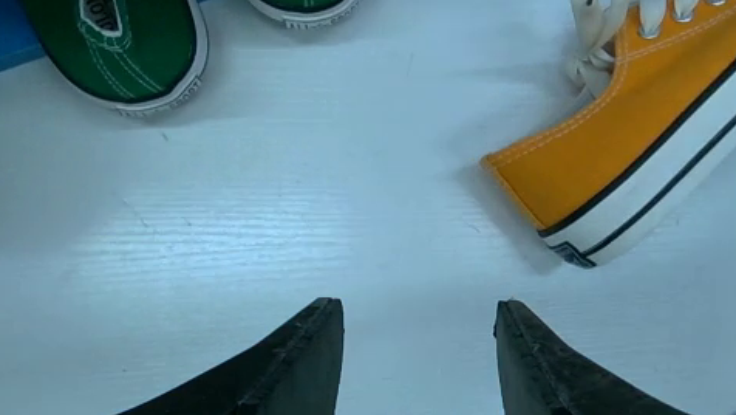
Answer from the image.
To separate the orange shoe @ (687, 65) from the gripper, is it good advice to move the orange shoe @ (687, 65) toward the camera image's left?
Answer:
No
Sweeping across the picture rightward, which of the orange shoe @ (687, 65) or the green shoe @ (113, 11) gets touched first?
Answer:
The green shoe
